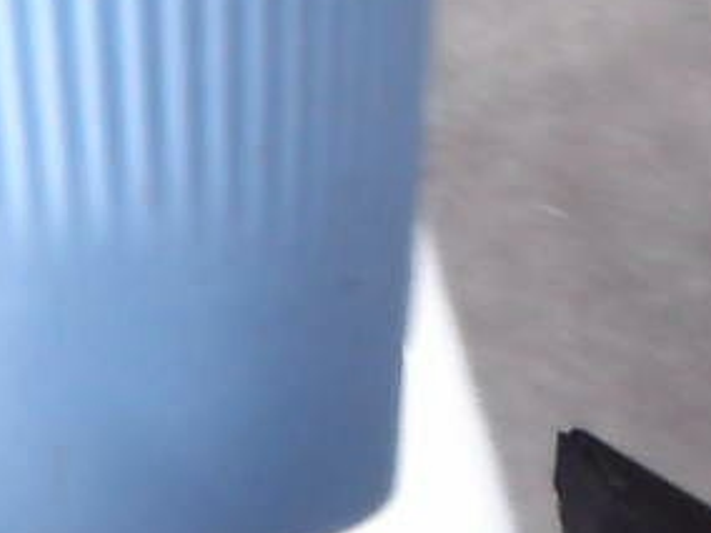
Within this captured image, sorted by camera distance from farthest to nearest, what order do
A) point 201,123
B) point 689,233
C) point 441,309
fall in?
point 441,309 > point 689,233 > point 201,123

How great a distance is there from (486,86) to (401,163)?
1.003 ft

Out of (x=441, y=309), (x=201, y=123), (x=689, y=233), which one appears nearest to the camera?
(x=201, y=123)

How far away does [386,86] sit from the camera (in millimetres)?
97

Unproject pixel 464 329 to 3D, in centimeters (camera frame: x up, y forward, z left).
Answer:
(-1.9, 36.4, -3.4)

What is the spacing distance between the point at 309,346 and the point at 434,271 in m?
0.28

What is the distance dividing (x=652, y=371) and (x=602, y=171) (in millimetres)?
68

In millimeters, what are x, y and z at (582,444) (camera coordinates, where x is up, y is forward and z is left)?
(-19, 127, -24)

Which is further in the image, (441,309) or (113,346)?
(441,309)

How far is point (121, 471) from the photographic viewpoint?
0.317ft

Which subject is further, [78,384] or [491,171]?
[491,171]

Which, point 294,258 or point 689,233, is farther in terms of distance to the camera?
point 689,233

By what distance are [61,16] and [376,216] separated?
0.03m

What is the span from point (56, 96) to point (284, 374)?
1.24 inches

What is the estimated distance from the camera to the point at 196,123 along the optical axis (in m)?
0.09

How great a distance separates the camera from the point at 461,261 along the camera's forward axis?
0.38 m

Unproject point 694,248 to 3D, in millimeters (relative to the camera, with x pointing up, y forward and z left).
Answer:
(5, 336, -95)

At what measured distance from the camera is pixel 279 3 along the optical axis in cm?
8.6

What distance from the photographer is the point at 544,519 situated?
12.92 inches

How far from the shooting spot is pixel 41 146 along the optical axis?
0.281ft

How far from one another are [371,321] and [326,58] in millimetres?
26

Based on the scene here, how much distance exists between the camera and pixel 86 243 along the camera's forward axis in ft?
0.29

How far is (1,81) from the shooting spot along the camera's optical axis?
0.273ft
